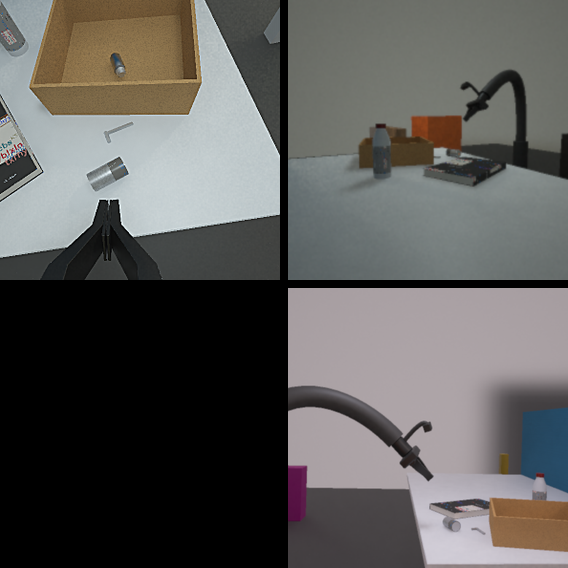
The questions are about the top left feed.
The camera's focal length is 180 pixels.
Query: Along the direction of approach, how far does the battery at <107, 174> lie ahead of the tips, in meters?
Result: Approximately 0.138 meters.
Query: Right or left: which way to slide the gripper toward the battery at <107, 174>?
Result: Left.
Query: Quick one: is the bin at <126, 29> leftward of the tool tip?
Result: No.
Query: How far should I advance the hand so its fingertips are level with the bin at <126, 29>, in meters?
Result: Approximately 0.396 meters.
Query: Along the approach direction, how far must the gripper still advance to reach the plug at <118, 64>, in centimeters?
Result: Approximately 29.4 centimeters.
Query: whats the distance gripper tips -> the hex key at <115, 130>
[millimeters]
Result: Approximately 218 millimeters.
